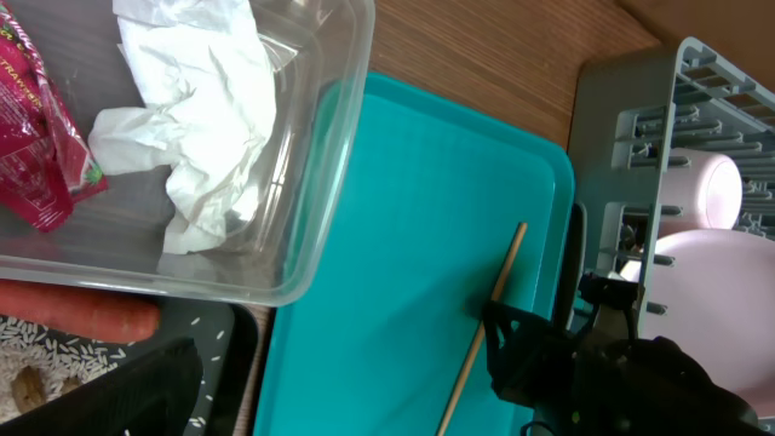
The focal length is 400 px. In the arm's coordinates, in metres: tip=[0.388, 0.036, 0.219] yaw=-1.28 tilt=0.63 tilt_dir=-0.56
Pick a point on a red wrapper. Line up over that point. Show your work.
Red wrapper: pixel (50, 170)
Going straight down, the gripper lands at: (244, 249)
Gap right in the picture ≈ -0.105 m
Gap up in the picture ≈ 0.053 m
Picture right, in the arm's axes = (cos(yaw), sin(yaw)) = (cos(-1.28), sin(-1.28)) = (0.287, -0.958)
Picture up, in the arm's axes = (-sin(yaw), cos(yaw)) = (0.958, 0.287)
Move = gap right · picture right + gap up · picture up = -0.105 · (0.287, -0.958) + 0.053 · (0.958, 0.287) = (0.021, 0.116) m
Target = tip + move = (0.388, 0.036) + (0.021, 0.116) = (0.409, 0.152) m
Distance to move = √(0.021² + 0.116²) = 0.118 m
Lined up before moving (within 0.02 m)? 0.118 ≥ 0.02, so no
